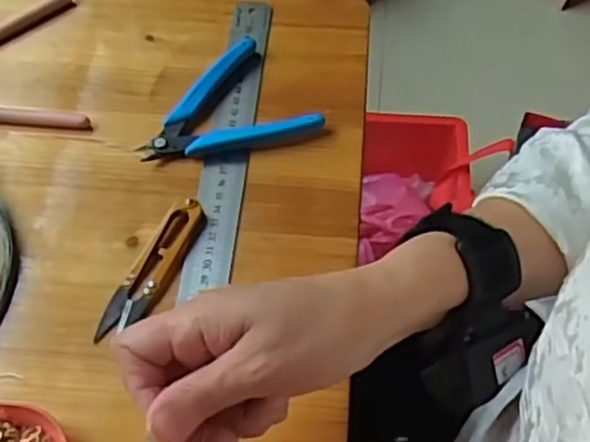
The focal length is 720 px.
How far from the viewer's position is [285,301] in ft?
1.024

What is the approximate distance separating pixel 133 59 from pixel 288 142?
0.458 feet

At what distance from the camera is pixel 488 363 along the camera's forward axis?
34.9 cm

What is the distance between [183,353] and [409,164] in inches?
36.37

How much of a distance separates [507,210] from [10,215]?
30.4 cm

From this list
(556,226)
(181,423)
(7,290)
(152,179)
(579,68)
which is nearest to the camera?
(181,423)

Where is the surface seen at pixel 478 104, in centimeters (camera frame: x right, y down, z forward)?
(40.7, -25.9, 160.1)

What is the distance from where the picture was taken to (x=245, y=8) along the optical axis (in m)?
0.553

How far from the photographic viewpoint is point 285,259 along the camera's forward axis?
0.441 meters

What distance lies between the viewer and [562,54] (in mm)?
1536

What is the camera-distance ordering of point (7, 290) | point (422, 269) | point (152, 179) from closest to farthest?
point (422, 269) → point (7, 290) → point (152, 179)

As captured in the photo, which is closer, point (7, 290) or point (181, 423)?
point (181, 423)

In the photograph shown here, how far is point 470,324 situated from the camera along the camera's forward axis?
0.362 m

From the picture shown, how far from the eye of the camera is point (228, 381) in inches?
11.90

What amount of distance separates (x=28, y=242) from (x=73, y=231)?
0.028 meters

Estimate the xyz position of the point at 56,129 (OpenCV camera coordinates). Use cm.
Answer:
(-16.2, -6.2, 49.4)

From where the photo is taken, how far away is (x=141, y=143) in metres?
0.484

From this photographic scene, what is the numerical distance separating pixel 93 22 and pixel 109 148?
0.120 metres

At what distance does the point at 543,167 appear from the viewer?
39.1cm

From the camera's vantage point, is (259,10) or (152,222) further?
(259,10)

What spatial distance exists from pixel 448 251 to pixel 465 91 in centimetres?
131.4

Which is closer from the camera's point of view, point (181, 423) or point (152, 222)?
point (181, 423)

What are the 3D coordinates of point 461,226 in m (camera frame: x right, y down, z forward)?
(0.083, 0.003, 0.358)
